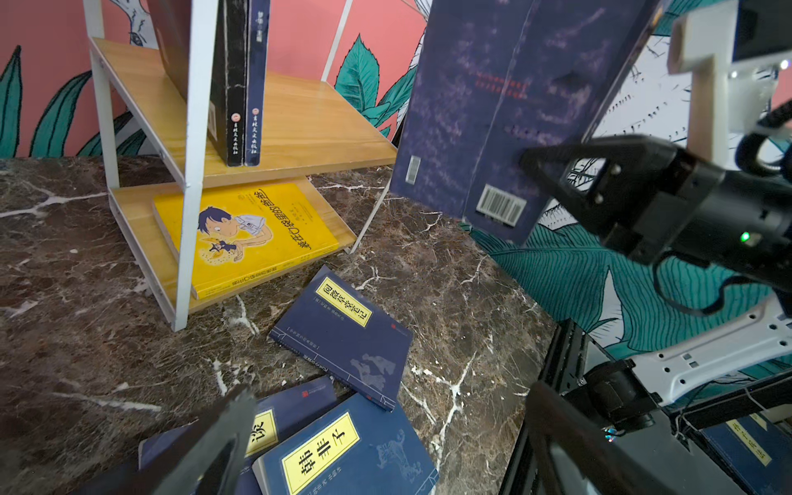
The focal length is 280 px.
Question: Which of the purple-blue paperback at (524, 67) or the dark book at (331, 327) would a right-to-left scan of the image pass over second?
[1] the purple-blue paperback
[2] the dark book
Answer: 2

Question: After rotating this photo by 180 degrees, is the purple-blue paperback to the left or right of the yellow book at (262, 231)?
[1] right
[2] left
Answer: 2

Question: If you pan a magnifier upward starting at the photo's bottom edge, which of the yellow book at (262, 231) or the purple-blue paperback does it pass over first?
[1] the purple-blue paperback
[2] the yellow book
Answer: 2

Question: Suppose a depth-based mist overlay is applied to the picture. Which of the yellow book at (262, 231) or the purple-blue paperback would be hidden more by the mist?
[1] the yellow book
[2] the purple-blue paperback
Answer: 1

